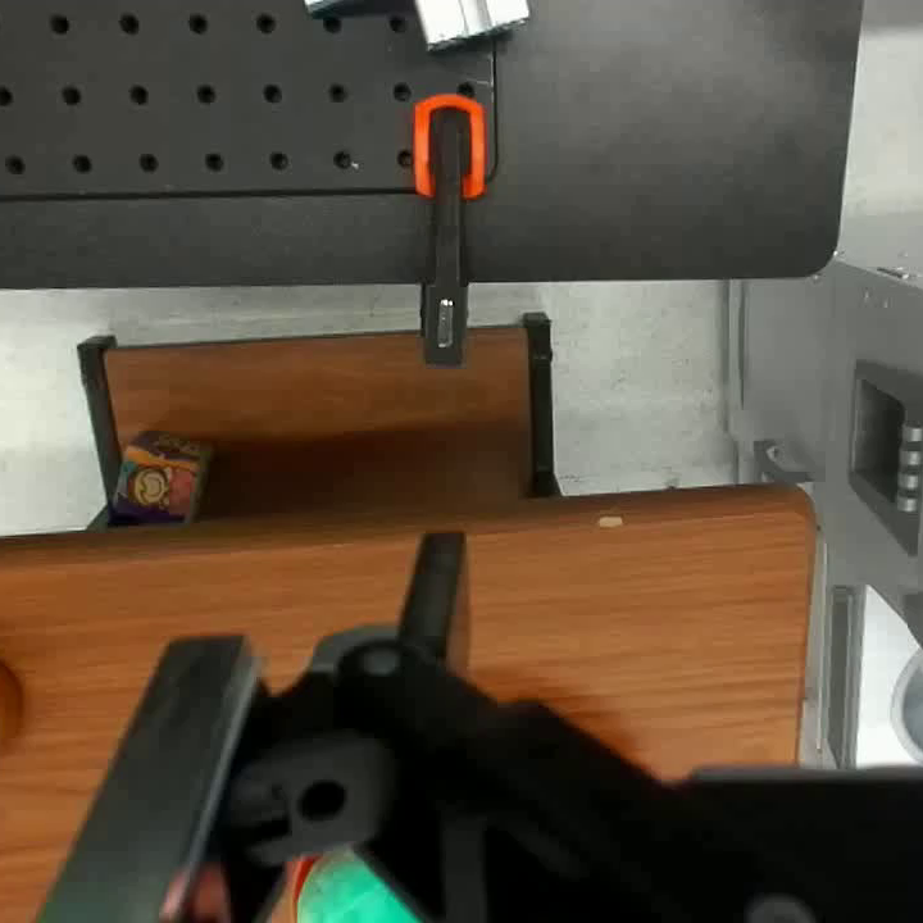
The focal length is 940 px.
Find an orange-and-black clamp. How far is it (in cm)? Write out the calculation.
Location: (448, 139)
Edge pixels: (449, 95), (449, 365)
Span in the image = 365 − 95 = 270 px
True span ≈ 10.7 cm
Depth = focal length × true span / span in the image = 940 × 10.7 / 270 = 37.3 cm
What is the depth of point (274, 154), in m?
0.384
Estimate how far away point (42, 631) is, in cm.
39.2
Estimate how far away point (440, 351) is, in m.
0.388
